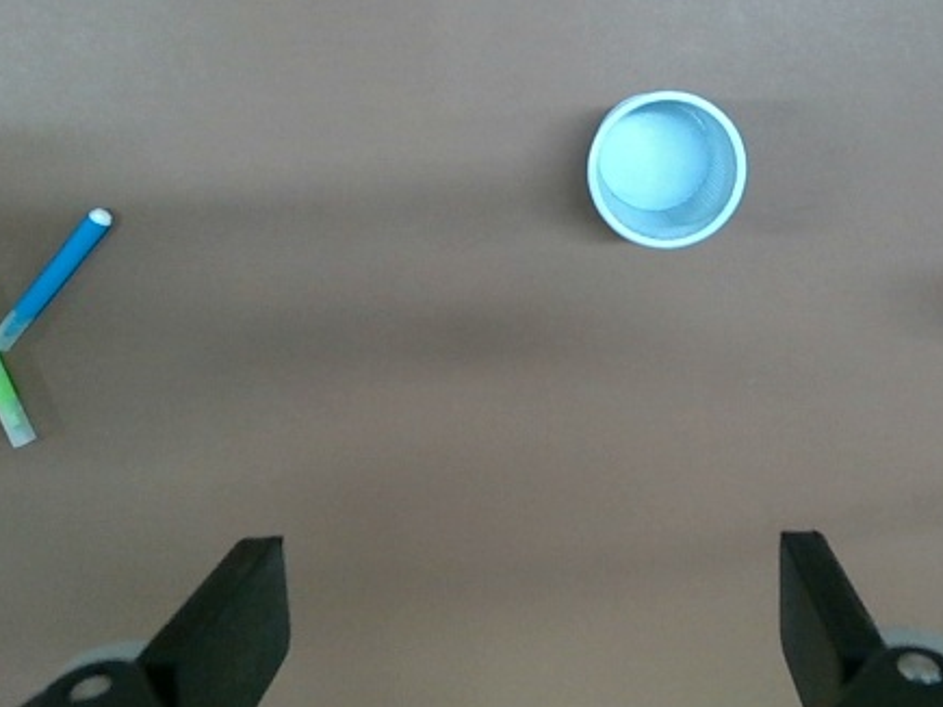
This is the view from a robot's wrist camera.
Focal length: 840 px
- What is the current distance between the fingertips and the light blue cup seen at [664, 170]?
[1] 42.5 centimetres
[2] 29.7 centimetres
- [1]
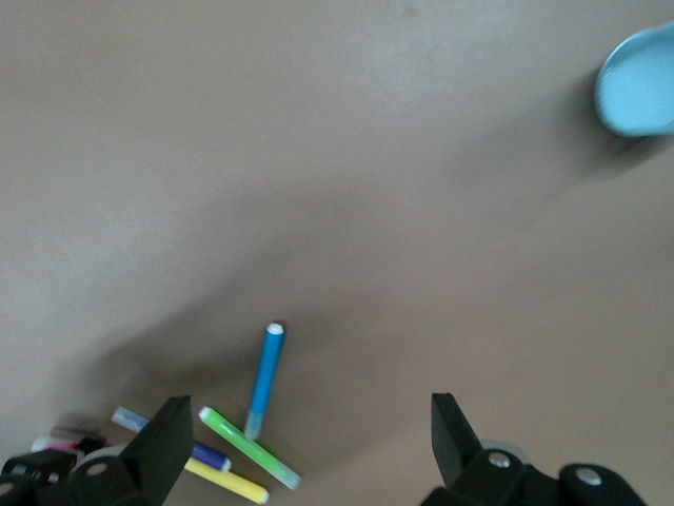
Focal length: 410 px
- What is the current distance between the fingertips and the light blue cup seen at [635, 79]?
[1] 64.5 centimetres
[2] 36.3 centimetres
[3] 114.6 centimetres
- [2]
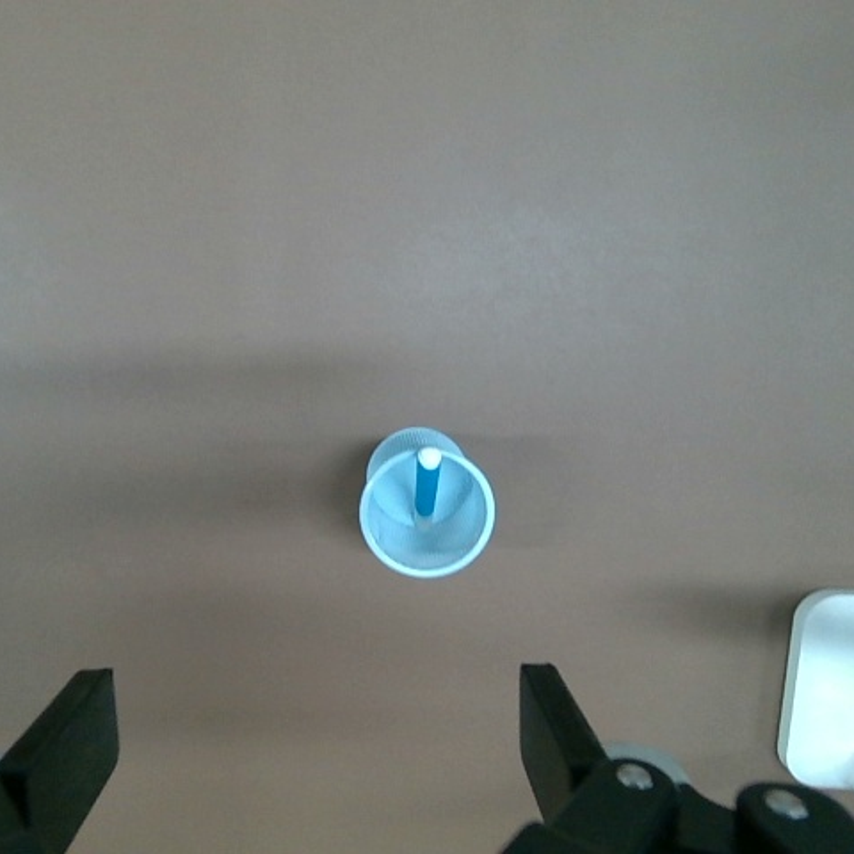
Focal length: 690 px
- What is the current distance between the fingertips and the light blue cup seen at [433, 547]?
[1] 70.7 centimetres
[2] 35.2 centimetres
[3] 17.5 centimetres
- [2]
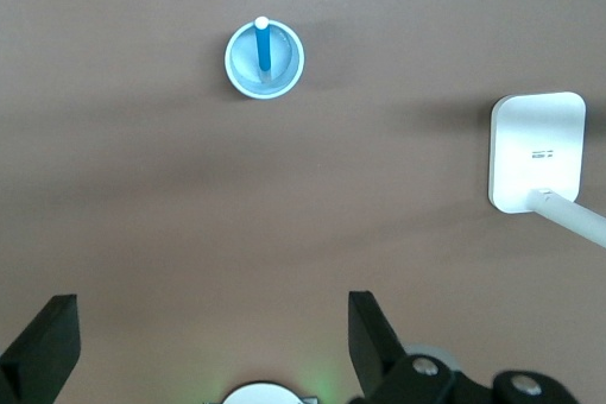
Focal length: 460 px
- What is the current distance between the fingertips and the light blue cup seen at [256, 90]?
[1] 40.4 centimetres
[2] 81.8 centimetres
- [1]
